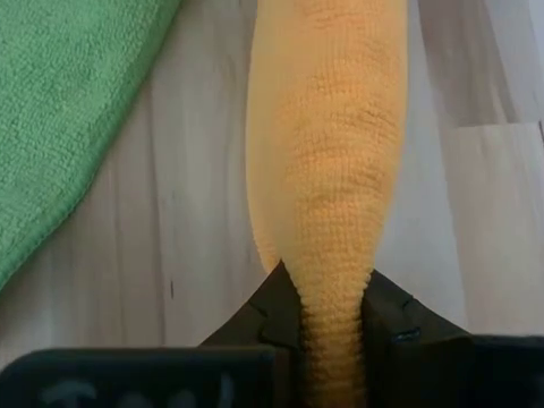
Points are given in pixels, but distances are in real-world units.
<question>distance from the point at <92, 331> to the point at <204, 43>? No need to be exact. Reply in plain English.</question>
<answer>It's about 10 centimeters.</answer>
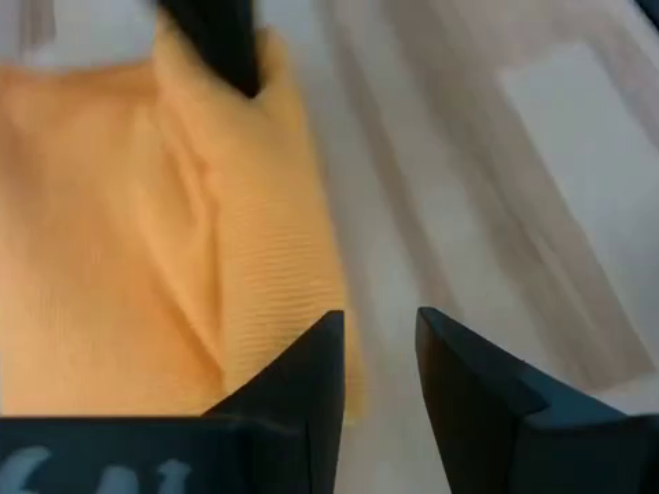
<question>distance from the point at <637, 398> to the point at <596, 221>? No need to be exact. Reply in plain English.</question>
<answer>It's about 5 centimeters.</answer>
